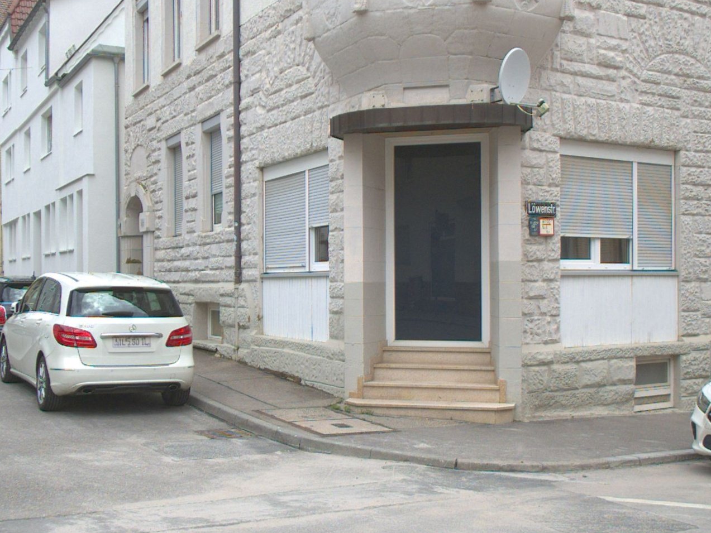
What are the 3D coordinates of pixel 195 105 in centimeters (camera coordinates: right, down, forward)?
(-289, -276, 1613)

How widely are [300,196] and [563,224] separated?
3750 mm

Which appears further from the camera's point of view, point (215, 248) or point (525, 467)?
point (215, 248)

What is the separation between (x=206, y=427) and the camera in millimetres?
9635

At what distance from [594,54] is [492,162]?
1845 mm

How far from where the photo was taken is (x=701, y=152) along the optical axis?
40.5 ft

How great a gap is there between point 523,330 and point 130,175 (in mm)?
12386

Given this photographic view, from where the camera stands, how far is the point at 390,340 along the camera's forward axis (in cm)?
1103

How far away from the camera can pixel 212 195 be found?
15927 millimetres

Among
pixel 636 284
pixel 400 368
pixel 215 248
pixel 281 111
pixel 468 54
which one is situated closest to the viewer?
pixel 468 54

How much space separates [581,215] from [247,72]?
5730mm

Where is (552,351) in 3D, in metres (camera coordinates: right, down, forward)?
(2.28, 0.94, 10.62)

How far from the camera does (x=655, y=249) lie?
1193 centimetres

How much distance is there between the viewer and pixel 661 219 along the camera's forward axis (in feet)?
39.5

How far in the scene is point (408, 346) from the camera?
434 inches

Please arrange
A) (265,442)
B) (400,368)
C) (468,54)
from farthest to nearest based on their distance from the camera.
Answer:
1. (400,368)
2. (468,54)
3. (265,442)

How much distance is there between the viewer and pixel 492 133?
10.7m

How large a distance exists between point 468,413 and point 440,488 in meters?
2.85

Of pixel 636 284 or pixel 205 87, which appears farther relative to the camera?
pixel 205 87

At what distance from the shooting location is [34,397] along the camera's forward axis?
11.4 metres

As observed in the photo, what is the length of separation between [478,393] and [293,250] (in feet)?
12.5

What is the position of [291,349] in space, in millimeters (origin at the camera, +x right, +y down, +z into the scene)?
(-883, 1094, 12404)

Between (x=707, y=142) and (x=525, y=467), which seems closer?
(x=525, y=467)
